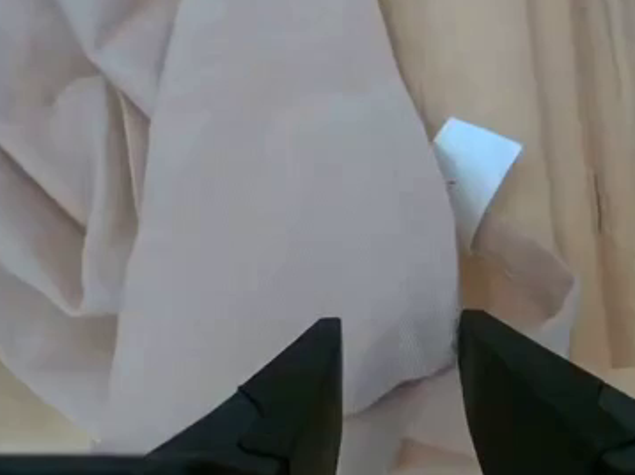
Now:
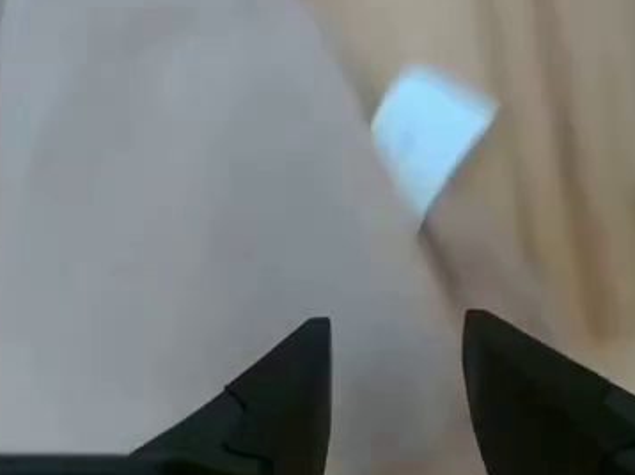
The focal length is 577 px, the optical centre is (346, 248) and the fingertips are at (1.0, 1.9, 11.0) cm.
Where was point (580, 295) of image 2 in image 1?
[604, 326]
